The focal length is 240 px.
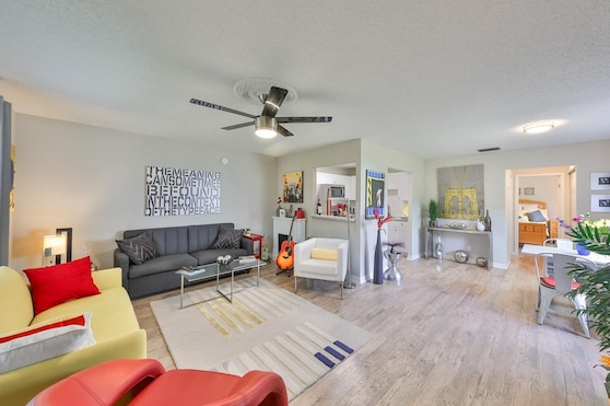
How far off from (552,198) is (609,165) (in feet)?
14.2

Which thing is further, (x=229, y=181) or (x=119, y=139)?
(x=229, y=181)

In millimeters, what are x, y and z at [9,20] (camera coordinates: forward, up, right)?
(1478, 1092, -1745)

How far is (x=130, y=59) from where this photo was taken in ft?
6.07

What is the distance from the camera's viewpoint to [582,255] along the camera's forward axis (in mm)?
2504

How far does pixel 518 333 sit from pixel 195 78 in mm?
4054

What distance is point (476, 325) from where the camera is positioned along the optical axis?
2555mm

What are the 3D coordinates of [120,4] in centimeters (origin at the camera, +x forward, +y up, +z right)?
(131, 108, -99)

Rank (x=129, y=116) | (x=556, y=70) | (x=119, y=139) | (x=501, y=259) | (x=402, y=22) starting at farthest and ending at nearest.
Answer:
(x=501, y=259) → (x=119, y=139) → (x=129, y=116) → (x=556, y=70) → (x=402, y=22)

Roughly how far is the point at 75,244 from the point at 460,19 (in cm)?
510

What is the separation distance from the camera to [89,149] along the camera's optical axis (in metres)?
3.69

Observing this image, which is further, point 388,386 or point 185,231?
point 185,231

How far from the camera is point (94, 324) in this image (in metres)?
1.96

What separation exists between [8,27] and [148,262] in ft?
9.24

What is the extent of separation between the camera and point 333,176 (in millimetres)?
5579

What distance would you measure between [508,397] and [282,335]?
185cm

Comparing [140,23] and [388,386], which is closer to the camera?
[140,23]

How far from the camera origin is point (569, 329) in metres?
2.40

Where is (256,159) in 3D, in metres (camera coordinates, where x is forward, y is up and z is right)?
(5.43, 1.02, -1.07)

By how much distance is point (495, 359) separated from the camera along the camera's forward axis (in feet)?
6.62

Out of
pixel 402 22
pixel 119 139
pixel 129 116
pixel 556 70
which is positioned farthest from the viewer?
pixel 119 139

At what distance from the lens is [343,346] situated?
2.25 metres

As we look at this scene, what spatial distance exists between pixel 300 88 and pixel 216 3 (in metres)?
0.99
